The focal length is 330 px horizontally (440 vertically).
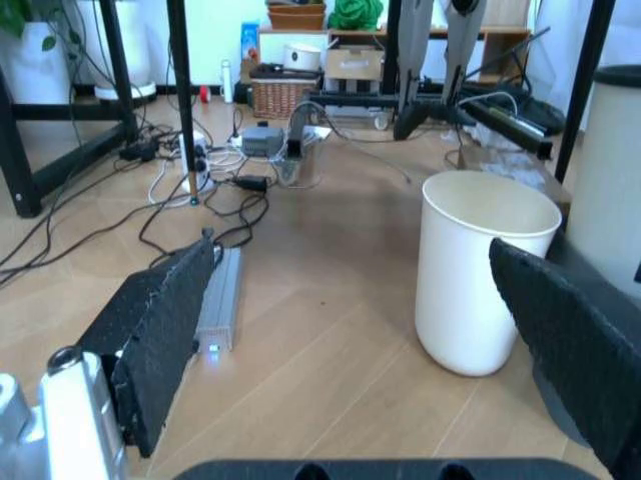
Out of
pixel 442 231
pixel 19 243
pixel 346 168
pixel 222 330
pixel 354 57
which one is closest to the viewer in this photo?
pixel 442 231

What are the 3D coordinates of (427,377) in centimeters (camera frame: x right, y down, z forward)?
(21.0, 19.7, 62.4)

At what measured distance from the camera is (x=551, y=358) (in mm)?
95

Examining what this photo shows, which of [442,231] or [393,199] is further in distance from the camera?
[393,199]

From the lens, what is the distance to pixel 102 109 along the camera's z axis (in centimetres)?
164.2

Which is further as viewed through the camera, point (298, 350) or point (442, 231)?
point (298, 350)

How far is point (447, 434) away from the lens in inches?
21.31

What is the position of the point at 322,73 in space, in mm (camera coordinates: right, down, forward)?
(24, -786, 2020)

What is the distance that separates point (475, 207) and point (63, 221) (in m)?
1.232

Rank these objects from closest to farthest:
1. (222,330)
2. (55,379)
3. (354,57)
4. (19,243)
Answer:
(55,379) → (222,330) → (19,243) → (354,57)

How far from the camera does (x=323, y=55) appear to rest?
6.745 feet

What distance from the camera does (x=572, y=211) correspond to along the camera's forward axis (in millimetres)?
499

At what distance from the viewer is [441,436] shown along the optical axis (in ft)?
1.769

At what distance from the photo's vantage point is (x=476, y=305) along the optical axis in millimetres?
537

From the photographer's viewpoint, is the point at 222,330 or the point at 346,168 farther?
the point at 346,168

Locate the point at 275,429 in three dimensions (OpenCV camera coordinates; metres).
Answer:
(-0.071, 0.239, 0.548)

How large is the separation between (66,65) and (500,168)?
9.208ft

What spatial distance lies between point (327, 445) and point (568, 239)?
455mm

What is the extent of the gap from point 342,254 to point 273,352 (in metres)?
0.347

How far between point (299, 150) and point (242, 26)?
4.779 ft

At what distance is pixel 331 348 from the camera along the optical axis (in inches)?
26.77

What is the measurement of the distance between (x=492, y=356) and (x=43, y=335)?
91.6 centimetres

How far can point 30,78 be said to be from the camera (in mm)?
2106
